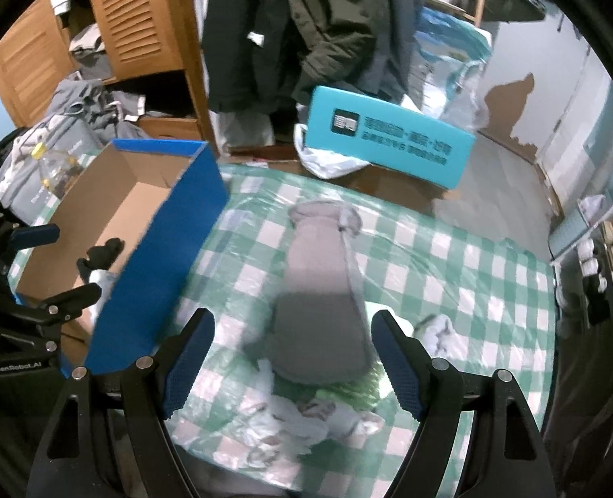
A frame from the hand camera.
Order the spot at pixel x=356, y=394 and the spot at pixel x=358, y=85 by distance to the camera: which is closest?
the spot at pixel x=356, y=394

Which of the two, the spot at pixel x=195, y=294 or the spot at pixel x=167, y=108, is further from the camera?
the spot at pixel x=167, y=108

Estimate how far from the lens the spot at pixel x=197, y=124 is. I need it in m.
0.724 metres

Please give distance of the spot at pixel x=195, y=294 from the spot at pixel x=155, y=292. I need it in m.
0.055 metres

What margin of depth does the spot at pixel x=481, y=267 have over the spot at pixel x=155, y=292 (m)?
0.082 metres

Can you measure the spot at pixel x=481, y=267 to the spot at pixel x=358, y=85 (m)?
0.413 metres

